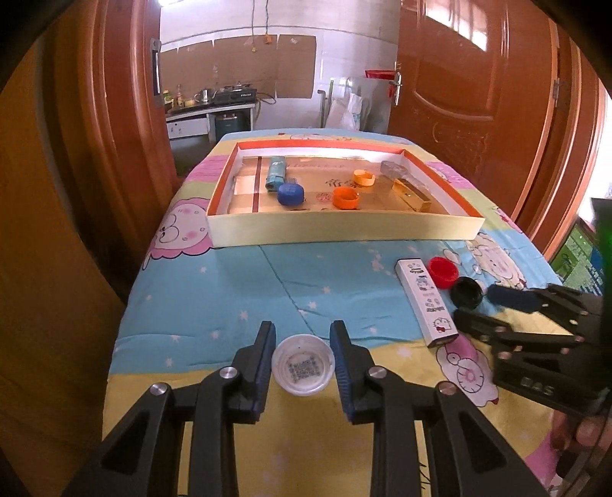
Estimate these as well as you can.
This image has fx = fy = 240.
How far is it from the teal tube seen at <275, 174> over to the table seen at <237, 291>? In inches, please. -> Approximately 6.6in
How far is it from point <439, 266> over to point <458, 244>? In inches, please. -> Approximately 2.8in
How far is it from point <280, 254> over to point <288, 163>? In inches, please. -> Approximately 8.0in
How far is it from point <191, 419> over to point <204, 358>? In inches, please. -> Approximately 2.6in
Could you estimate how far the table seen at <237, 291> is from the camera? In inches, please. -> Approximately 6.5in
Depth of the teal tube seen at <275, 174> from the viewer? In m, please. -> Approximately 0.270m
